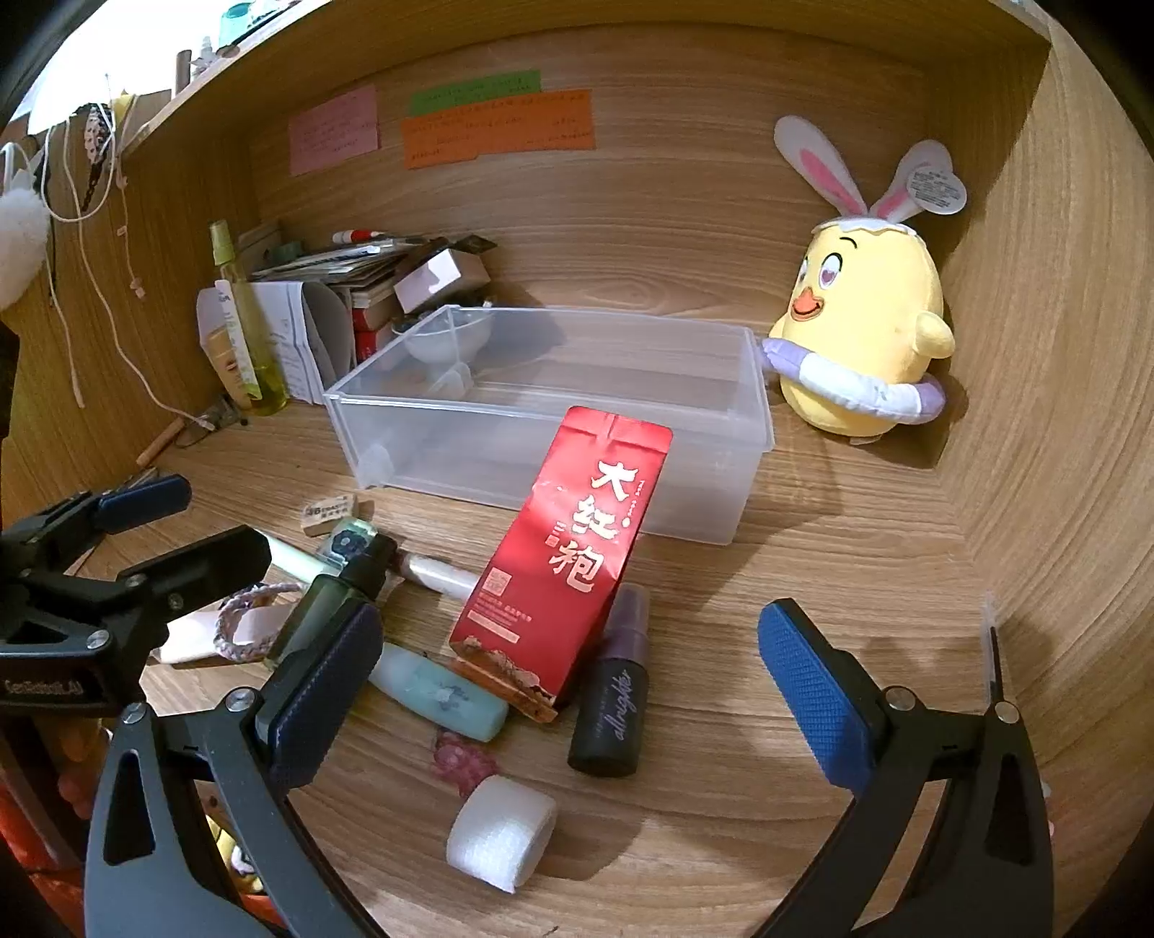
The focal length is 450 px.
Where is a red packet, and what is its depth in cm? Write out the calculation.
Position in the image: (539, 604)
Edges: (494, 692), (638, 421)
Apparent span = sqrt((638 - 494)**2 + (692 - 421)**2) = 307 px
Physical span ~ 13.2 cm
Depth = focal length * physical span / apparent span = 450 * 13.2 / 307 = 19.3 cm
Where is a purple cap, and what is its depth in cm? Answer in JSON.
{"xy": [627, 623], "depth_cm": 18.6}
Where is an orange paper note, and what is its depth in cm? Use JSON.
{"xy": [550, 118], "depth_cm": 32.1}
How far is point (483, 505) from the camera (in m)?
0.28
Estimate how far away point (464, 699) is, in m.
0.16
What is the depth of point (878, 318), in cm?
23.0
